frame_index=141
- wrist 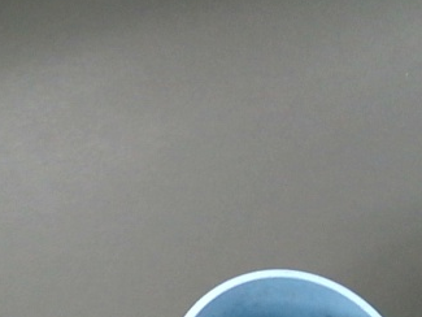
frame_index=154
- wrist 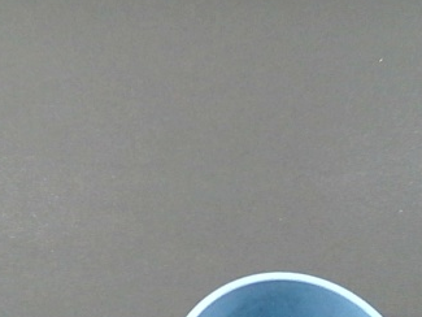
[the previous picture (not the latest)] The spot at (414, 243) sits 0.458 m from the camera.
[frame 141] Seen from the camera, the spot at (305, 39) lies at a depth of 0.467 m.
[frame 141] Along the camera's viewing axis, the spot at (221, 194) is 0.468 m out.
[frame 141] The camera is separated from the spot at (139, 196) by 0.472 m.
